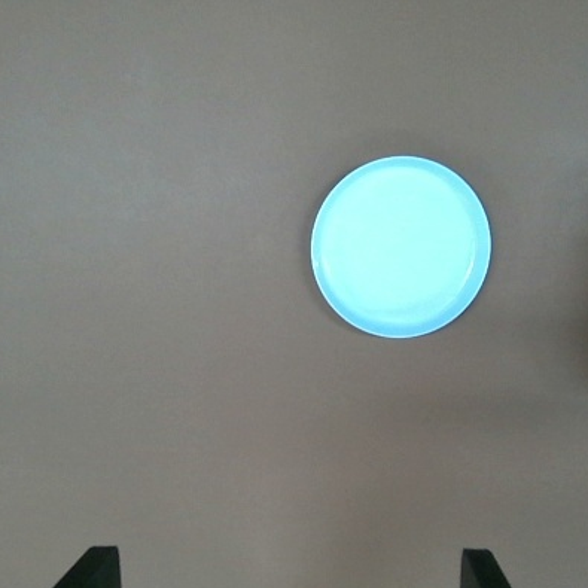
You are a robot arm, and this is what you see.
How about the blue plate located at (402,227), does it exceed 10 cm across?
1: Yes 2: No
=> 1: Yes
